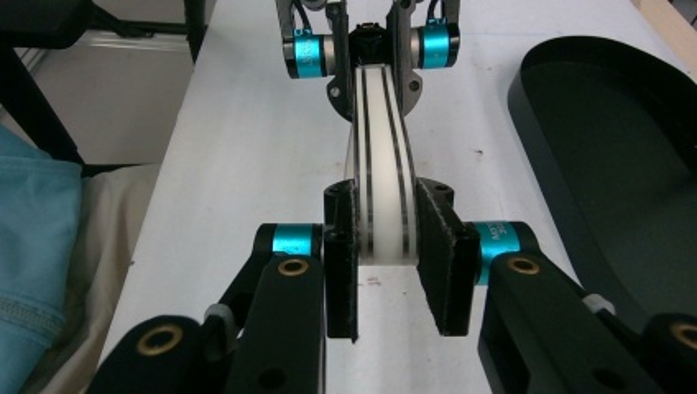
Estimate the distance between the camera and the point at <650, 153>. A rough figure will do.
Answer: 304 mm
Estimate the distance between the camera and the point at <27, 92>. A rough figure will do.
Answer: 455 mm
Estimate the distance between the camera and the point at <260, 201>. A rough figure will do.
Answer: 268 mm
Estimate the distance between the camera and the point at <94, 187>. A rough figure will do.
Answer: 416 mm
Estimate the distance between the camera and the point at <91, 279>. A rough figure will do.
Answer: 371 mm
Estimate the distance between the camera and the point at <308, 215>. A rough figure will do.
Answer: 262 mm
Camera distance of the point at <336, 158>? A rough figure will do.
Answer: 292 mm
